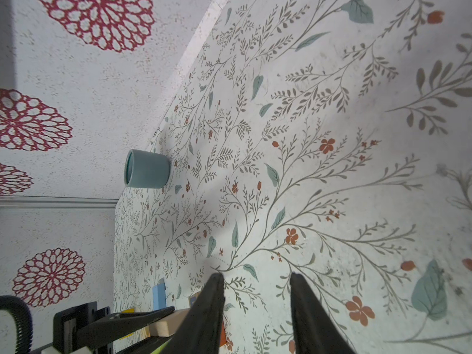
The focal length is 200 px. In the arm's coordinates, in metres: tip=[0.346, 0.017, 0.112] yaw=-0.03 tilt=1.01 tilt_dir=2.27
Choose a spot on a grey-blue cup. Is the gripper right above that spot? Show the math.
Grey-blue cup: at (147, 166)
Spot straight below the gripper: (343, 256)
Offset right in the picture ≈ -0.369 m
Offset up in the picture ≈ 0.129 m
Picture right, in the arm's axes = (cos(yaw), sin(yaw)) = (cos(-0.03), sin(-0.03)) = (1.000, -0.030)
Picture up, in the arm's axes = (-sin(yaw), cos(yaw)) = (0.030, 1.000)
Move = offset right * picture right + offset up * picture up = -0.369 * (1.000, -0.030) + 0.129 * (0.030, 1.000) = (-0.365, 0.140) m
Goal = tip + move = (0.346, 0.017) + (-0.365, 0.140) = (-0.019, 0.157) m
Length of the move = sqrt((-0.365)^2 + 0.140^2) = 0.391 m
Lined up (within 0.02 m)? 0.391 >= 0.02, so no
